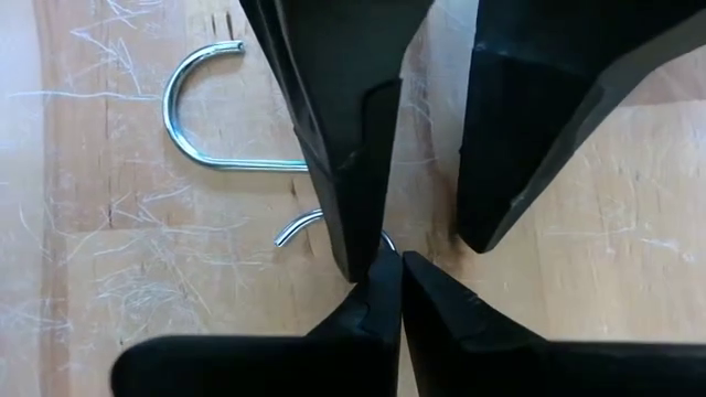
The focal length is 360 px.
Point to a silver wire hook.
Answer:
[170,109]

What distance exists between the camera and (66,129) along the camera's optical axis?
121 mm

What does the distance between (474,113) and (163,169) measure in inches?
3.92

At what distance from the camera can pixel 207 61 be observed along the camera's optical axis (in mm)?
120

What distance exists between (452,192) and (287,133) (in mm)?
57

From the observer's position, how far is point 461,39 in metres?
0.117

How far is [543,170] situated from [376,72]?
5.0 centimetres

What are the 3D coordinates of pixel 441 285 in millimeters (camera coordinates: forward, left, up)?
(78, -19, -18)

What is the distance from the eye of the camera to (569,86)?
0.075 metres

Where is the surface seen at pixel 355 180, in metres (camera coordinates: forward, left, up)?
(0.077, 0.000, 0.005)

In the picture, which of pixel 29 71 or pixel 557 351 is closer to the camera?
pixel 557 351

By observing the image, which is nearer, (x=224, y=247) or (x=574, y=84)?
(x=574, y=84)

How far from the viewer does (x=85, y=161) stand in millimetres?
120

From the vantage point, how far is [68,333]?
0.381ft

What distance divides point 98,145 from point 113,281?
46 mm

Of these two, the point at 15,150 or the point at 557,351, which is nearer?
the point at 557,351

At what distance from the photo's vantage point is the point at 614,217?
0.113 m

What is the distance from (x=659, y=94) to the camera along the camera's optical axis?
4.51 inches
